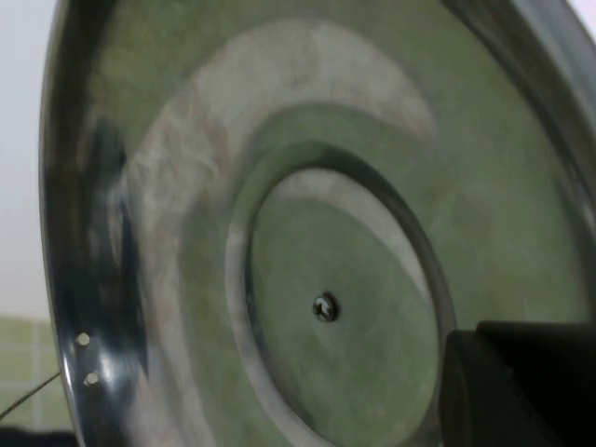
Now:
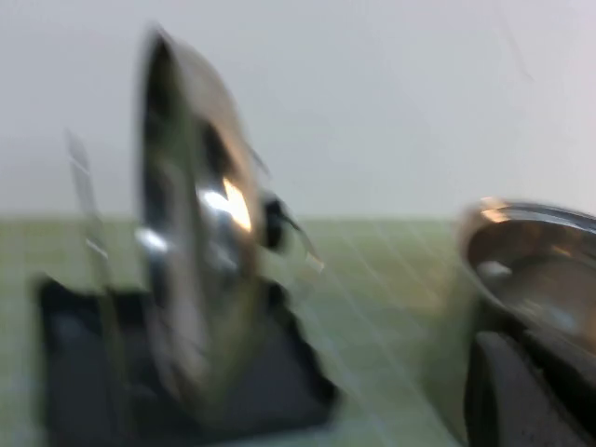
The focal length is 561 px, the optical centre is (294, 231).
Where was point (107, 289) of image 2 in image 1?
out of view
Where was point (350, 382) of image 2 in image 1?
out of view
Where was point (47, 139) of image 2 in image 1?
out of view
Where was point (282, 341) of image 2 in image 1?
out of view
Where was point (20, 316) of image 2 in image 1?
out of view
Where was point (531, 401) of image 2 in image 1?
on the gripper
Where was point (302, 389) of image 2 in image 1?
out of view
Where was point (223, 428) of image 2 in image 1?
out of view
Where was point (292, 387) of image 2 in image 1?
out of view
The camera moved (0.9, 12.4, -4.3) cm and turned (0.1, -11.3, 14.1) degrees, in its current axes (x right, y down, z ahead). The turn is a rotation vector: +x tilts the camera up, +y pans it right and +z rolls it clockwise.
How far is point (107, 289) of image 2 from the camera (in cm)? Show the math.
Same point in image 1: out of view, so can't triangulate
Depth ~ 53.8 cm
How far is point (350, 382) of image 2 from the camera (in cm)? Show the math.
Same point in image 1: out of view, so can't triangulate
Depth ~ 48.7 cm
